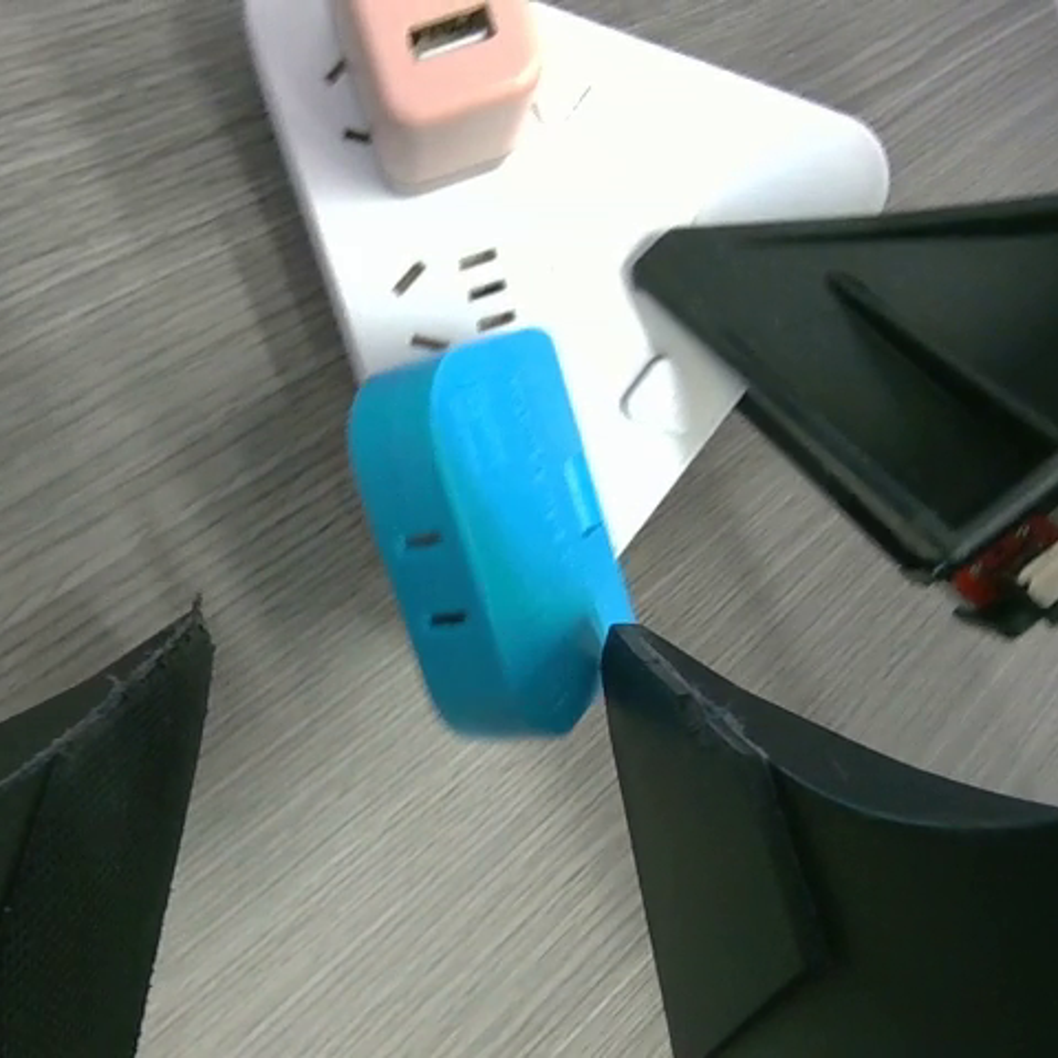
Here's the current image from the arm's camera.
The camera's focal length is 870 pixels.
Operator: Along whichever side is longest, how long is the blue plug in centimeters? Leave out the unit.
Robot: 6.2
Operator: Compute the norm of the vector from the pink adapter at pixel column 444, row 71 to the blue plug at pixel column 472, row 479. Use centimeters. Leave out the unit.
Robot: 6.1
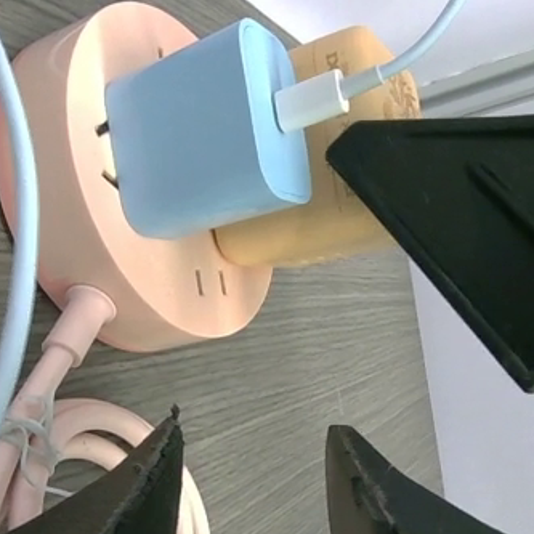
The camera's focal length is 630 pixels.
Operator: Compute the norm of the vector from the tan block adapter at pixel column 332, row 226 to the blue charger at pixel column 204, row 159. Use centimeters. Leave out the unit.
Robot: 4.5
